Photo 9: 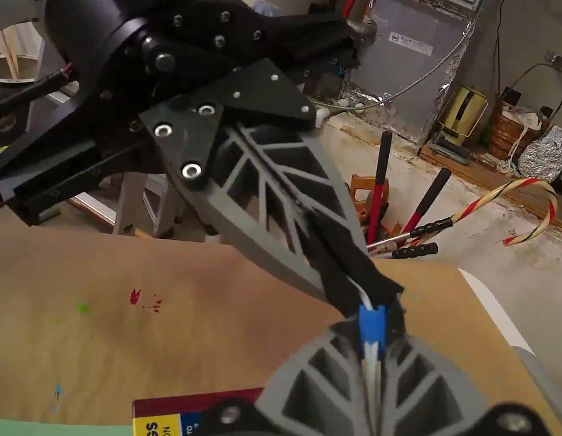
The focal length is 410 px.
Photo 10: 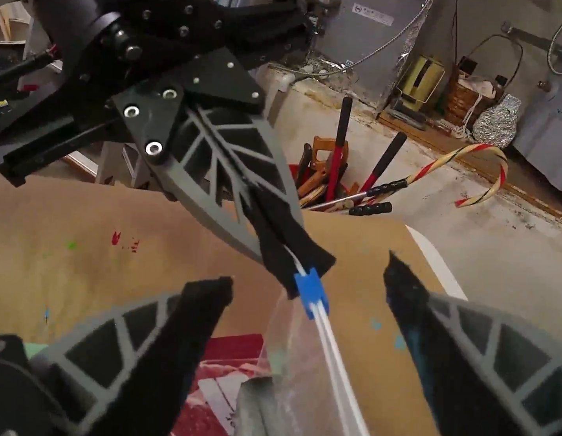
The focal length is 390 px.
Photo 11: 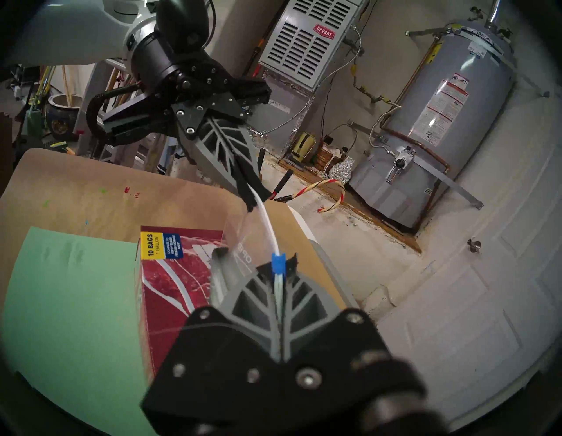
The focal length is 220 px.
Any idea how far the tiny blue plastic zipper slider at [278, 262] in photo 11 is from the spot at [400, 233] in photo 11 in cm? 154.8 centimeters.
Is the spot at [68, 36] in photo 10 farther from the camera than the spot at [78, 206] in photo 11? No.
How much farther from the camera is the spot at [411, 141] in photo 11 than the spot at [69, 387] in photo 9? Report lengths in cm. 99.1 centimeters.
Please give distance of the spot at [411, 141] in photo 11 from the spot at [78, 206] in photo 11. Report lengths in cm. 150.5 centimeters.
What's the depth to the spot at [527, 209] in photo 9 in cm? 109.1 centimeters.
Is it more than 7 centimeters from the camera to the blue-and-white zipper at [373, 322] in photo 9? Yes.
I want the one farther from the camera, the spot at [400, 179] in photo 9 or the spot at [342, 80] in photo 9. The spot at [342, 80] in photo 9.
